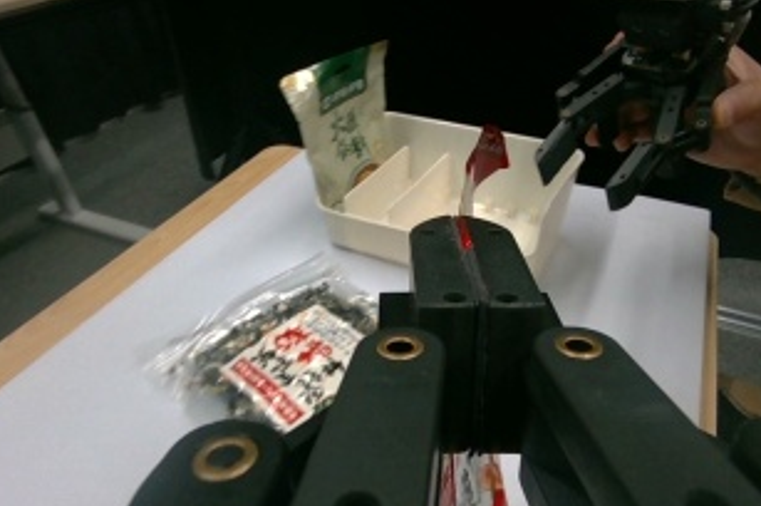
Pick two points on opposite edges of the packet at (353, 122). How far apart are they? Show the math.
Actual span ≈ 12.1 cm
Edge pixels: (330, 57), (371, 172)
Apparent span = √((371 - 330)² + (172 - 57)²) = 122 px
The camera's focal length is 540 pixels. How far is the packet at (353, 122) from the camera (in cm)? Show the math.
Depth = focal length · actual span / apparent span = 540 · 12.1 / 122 = 53.6 cm
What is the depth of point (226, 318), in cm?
45.8
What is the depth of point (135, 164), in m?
2.119
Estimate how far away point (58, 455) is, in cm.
37.2
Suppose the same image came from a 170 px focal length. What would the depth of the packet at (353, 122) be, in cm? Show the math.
Depth = focal length · actual span / apparent span = 170 · 12.1 / 122 = 16.9 cm
